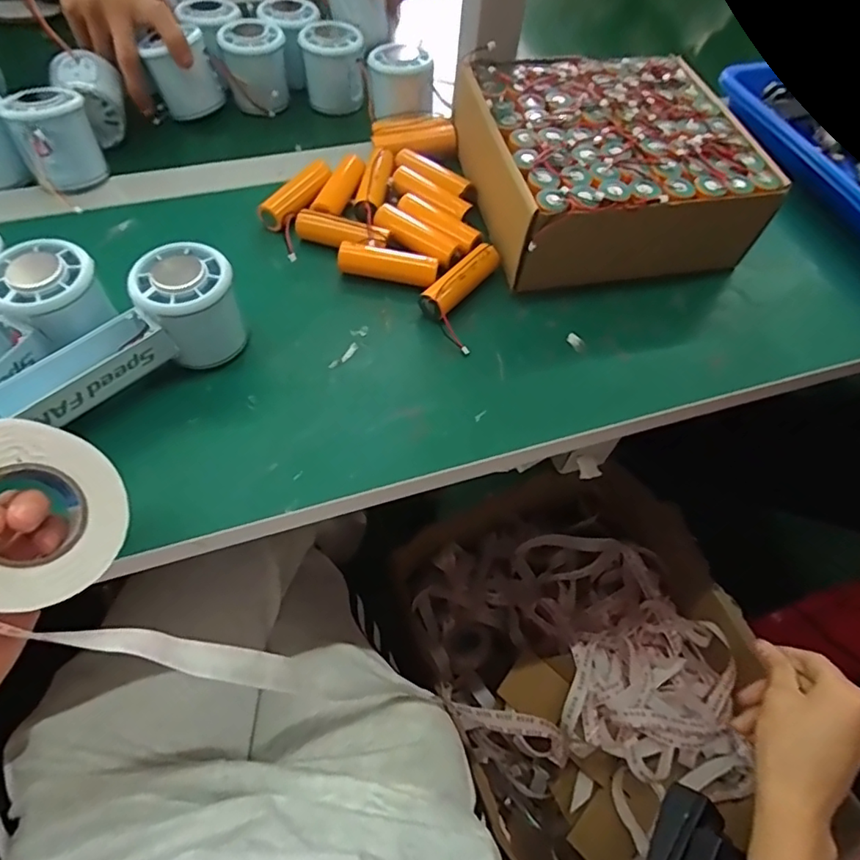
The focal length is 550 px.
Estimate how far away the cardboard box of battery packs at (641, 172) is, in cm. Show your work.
Edges: (463, 172), (784, 172)
True size ≈ 25.4 cm
Size in pixels = 784 - 463 = 321 px
Depth = focal length * true size / size in pixels = 550 * 25.4 / 321 = 43.5 cm
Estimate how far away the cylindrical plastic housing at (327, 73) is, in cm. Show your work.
Edges: (330, 19), (330, 116)
True size ≈ 9.1 cm
Size in pixels = 116 - 19 = 97 px
Depth = focal length * true size / size in pixels = 550 * 9.1 / 97 = 51.6 cm
